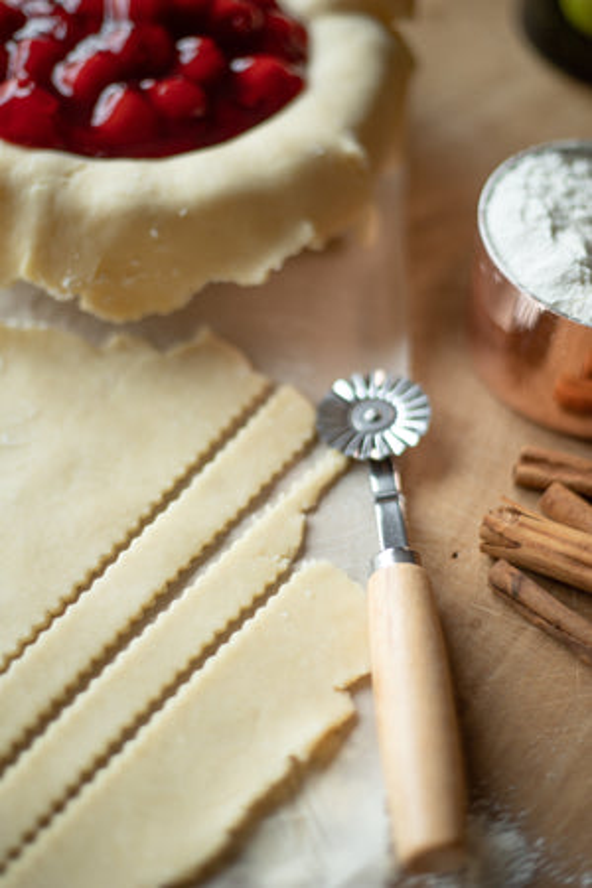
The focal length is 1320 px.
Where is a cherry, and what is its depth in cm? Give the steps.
Position in the image: (263, 83)
Endpoints: (233, 75), (298, 91)
Apparent span = sqrt((298 - 233)^2 + (91 - 75)^2) = 67 px
Actual span: about 2.1 cm
Depth = focal length * actual span / apparent span = 1320 * 2.1 / 67 = 41.4 cm
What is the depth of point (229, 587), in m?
0.373
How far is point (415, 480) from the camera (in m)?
0.402
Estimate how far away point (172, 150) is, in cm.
40.7
